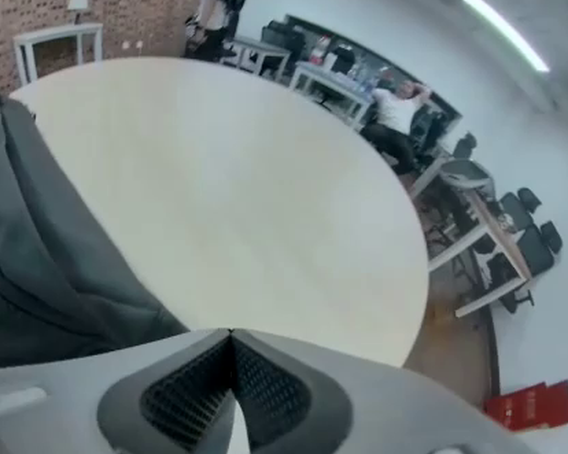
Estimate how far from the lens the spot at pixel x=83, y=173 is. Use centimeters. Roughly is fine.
About 17 cm.
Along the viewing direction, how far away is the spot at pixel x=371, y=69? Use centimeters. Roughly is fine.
About 173 cm.
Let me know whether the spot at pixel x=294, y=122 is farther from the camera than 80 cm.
Nope.
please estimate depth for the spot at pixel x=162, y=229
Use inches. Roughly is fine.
About 7 in.
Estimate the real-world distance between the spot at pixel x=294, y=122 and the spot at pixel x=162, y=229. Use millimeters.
About 411 mm.
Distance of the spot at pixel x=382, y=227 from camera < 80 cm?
Yep.
